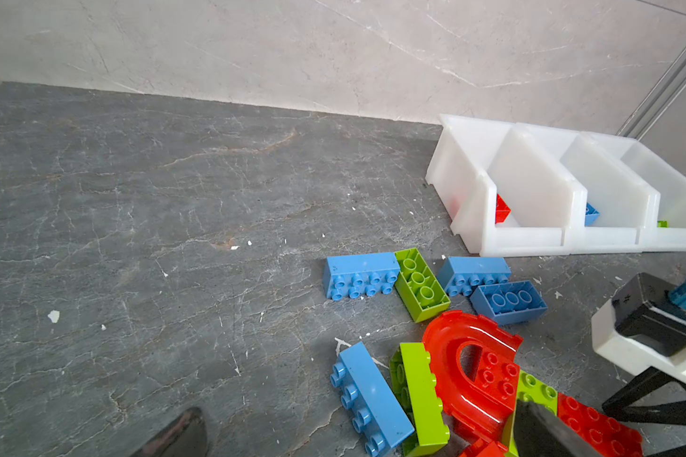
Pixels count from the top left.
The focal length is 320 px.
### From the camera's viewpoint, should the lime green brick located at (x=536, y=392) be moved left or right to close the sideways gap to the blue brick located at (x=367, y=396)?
Left

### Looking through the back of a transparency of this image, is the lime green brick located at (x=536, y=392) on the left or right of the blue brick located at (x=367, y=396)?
Left

